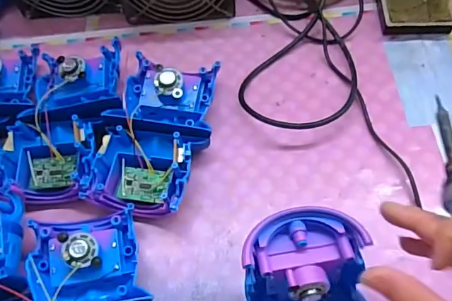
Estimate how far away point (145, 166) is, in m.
0.365
